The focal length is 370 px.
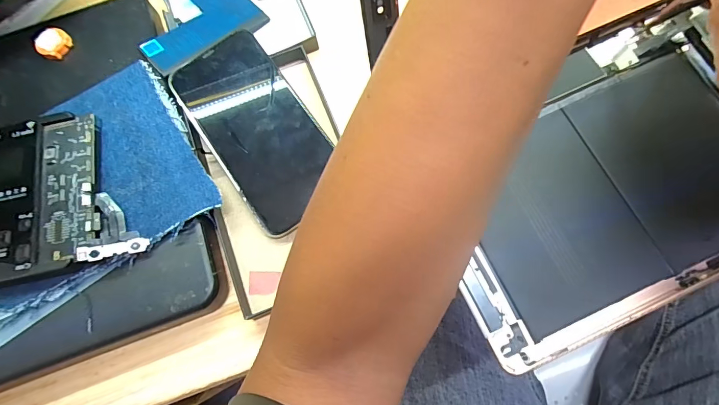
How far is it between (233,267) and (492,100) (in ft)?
0.643

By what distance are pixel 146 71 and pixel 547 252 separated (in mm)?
300

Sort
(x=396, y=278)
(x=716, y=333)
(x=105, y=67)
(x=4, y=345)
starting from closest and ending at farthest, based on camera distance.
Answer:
(x=396, y=278) < (x=4, y=345) < (x=105, y=67) < (x=716, y=333)

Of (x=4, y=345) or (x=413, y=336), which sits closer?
(x=413, y=336)

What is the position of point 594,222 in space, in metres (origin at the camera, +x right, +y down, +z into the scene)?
(0.149, 0.012, 0.238)

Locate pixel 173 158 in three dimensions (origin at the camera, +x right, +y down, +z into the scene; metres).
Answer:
(-0.124, -0.029, 0.250)

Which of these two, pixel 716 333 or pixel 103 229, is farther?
pixel 716 333

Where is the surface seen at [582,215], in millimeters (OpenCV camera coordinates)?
(143, 8, 240)

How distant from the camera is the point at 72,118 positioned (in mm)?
255

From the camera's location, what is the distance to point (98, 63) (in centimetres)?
27.7

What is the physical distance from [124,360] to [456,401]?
26.8cm

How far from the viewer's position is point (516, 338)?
0.220 metres

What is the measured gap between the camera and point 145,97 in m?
0.263

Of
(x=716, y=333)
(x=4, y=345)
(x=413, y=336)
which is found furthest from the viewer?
(x=716, y=333)

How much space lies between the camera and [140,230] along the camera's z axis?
23.9 centimetres

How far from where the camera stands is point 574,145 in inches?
9.86

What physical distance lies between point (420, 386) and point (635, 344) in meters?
0.297

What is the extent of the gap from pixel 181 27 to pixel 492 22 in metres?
0.265

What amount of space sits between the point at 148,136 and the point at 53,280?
105mm

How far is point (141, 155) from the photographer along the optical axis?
251mm

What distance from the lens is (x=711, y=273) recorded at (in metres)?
0.224

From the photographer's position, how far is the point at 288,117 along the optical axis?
0.257 meters
